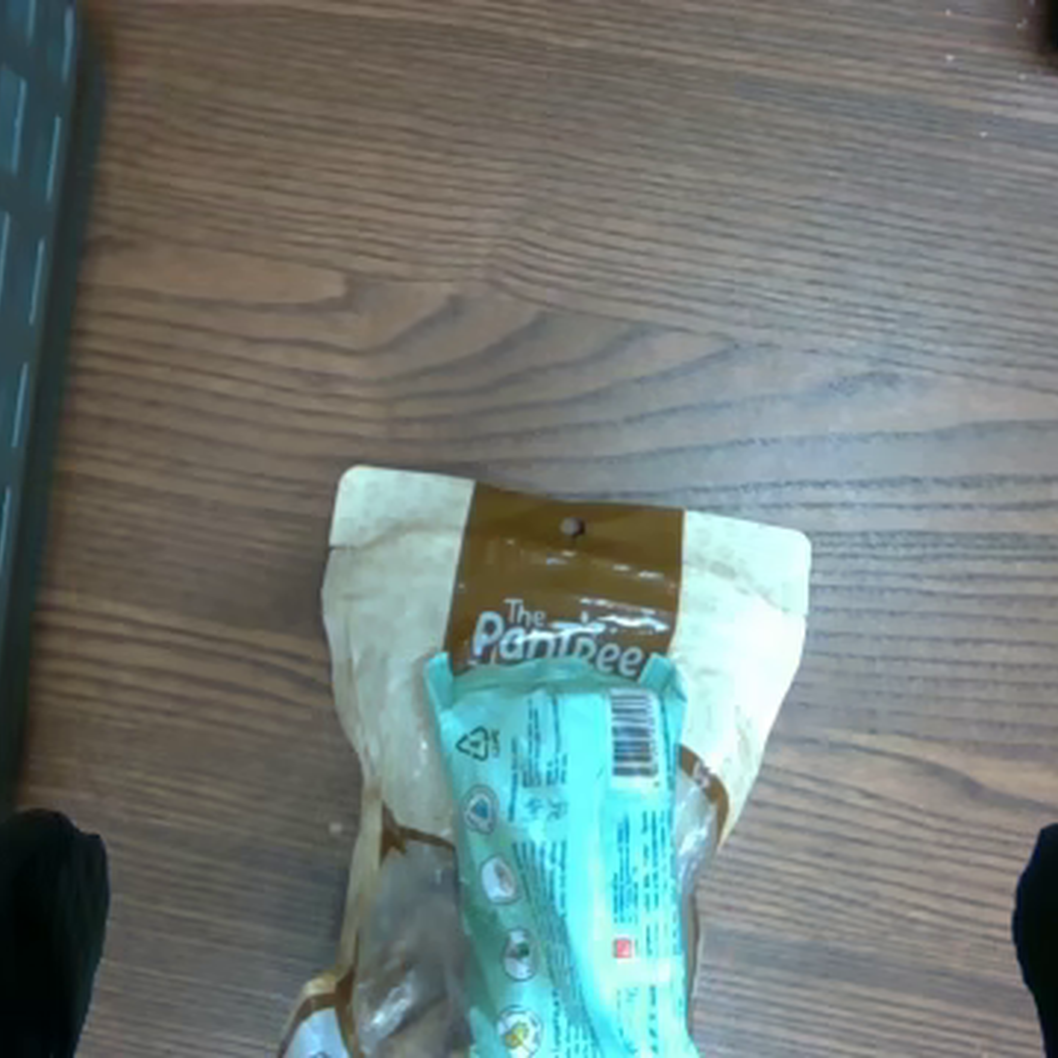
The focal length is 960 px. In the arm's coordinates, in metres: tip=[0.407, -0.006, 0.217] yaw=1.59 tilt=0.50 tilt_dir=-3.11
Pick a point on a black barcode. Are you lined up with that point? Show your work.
Black barcode: pixel (636, 703)
Going straight down, the gripper lands at: (550, 673)
Error right in the picture ≈ 0.025 m
Error up in the picture ≈ -0.008 m
Picture right, in the arm's axes = (cos(yaw), sin(yaw)) = (cos(1.59), sin(1.59)) = (-0.019, 1.000)
Picture up, in the arm's axes = (-sin(yaw), cos(yaw)) = (-1.000, -0.019)
Move = error right × picture right + error up × picture up = 0.025 × (-0.019, 1.000) + (-0.008) × (-1.000, -0.019) = (0.008, 0.025) m
New position = tip + move = (0.407, -0.006) + (0.008, 0.025) = (0.415, 0.019) m
Distance to move = √(0.008² + 0.025²) = 0.026 m
Lined up (within 0.02 m)? 0.026 ≥ 0.02, so no
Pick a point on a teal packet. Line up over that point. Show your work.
Teal packet: pixel (556, 730)
Going straight down, the gripper lands at: (550, 673)
Error right in the picture ≈ 0.003 m
Error up in the picture ≈ -0.015 m
Picture right, in the arm's axes = (cos(yaw), sin(yaw)) = (cos(1.59), sin(1.59)) = (-0.019, 1.000)
Picture up, in the arm's axes = (-sin(yaw), cos(yaw)) = (-1.000, -0.019)
Move = error right × picture right + error up × picture up = 0.003 × (-0.019, 1.000) + (-0.015) × (-1.000, -0.019) = (0.015, 0.003) m
New position = tip + move = (0.407, -0.006) + (0.015, 0.003) = (0.422, -0.003) m
Distance to move = √(0.015² + 0.003²) = 0.015 m
Lined up before moving (within 0.02 m)? 0.015 < 0.02, so yes
